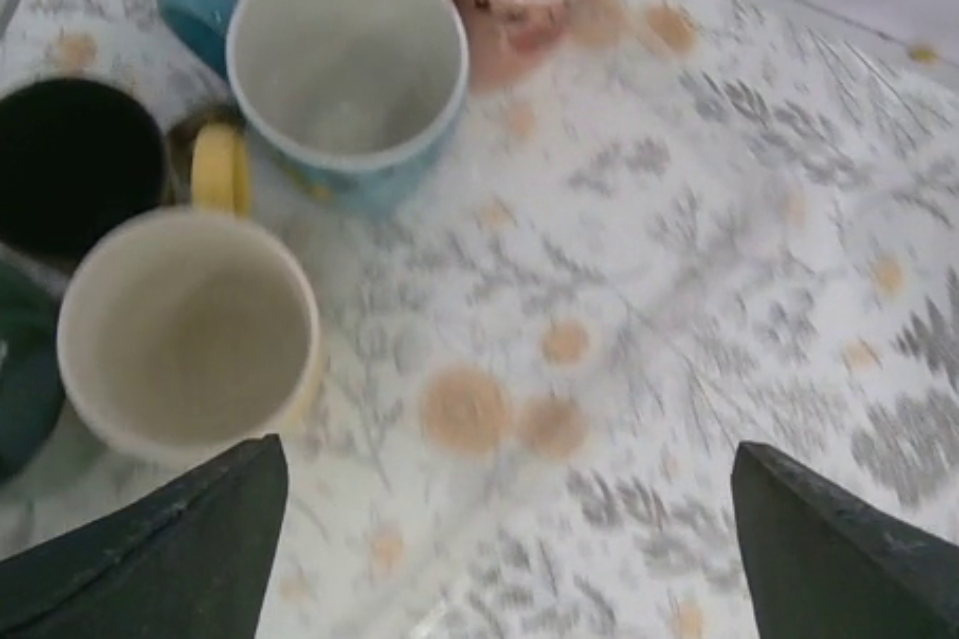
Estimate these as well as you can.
Input: Scanning the image left to right, which of the light blue cup at (348, 53) or the cream cup at (189, 339) would the arm reach last?
Output: the light blue cup
Input: If a visual-servo error is the light blue cup at (348, 53)'s pixel position minus the cream cup at (189, 339)'s, does the x part of that error point left or right?
Output: right
Input: Cropping slivers off the image's upper edge, which object is lost sooner, the cream cup at (189, 339) or the black cup at (62, 170)?
Output: the black cup
